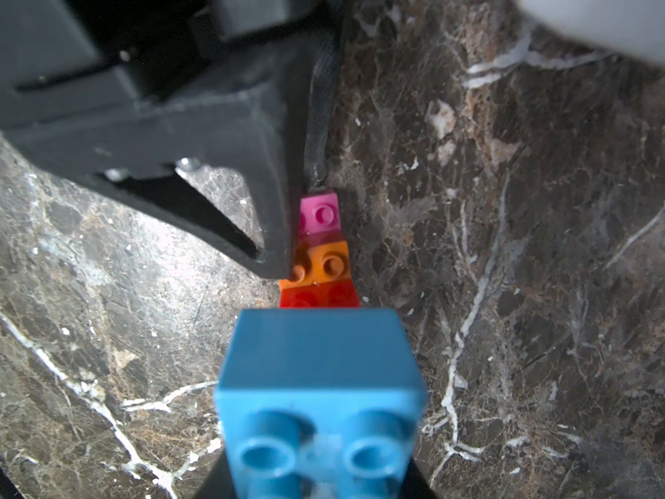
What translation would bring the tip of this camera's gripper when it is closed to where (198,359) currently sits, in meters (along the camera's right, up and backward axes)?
(-0.079, -0.013, -0.078)

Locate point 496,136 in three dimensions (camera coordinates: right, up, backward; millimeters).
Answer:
(82, 53, -150)

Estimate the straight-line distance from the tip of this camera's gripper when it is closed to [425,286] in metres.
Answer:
0.105

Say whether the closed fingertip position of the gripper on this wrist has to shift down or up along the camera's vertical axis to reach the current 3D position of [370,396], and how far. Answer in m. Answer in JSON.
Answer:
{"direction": "up", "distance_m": 0.026}

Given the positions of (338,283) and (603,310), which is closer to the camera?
(338,283)

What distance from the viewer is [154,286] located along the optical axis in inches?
6.08

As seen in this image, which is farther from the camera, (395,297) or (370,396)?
(395,297)

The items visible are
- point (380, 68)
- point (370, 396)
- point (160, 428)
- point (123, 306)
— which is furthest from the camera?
point (160, 428)

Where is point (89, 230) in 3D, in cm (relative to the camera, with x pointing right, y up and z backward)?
(-13.2, 1.0, -14.1)

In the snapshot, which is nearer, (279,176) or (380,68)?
(279,176)

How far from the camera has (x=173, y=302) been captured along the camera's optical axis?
0.520 feet

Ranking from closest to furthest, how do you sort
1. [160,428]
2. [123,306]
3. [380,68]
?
[380,68] < [123,306] < [160,428]

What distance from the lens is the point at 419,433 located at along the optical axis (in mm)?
210

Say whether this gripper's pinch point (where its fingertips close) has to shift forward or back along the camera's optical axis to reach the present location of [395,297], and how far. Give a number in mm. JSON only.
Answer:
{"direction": "forward", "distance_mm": 79}

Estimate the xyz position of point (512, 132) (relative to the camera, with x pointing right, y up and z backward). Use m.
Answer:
(0.090, 0.055, -0.151)

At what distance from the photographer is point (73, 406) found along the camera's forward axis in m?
0.173

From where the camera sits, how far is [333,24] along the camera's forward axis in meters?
0.094

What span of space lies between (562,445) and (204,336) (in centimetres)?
27.8

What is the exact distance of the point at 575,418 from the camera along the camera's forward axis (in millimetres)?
219

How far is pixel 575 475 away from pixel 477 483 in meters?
0.079

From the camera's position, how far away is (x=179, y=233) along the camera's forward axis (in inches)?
5.78

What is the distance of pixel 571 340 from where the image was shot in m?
0.196

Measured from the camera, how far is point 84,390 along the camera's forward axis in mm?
171

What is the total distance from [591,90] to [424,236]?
10.0cm

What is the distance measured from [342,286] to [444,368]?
122 mm

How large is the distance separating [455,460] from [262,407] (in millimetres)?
235

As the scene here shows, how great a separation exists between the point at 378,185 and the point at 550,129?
3.50 inches
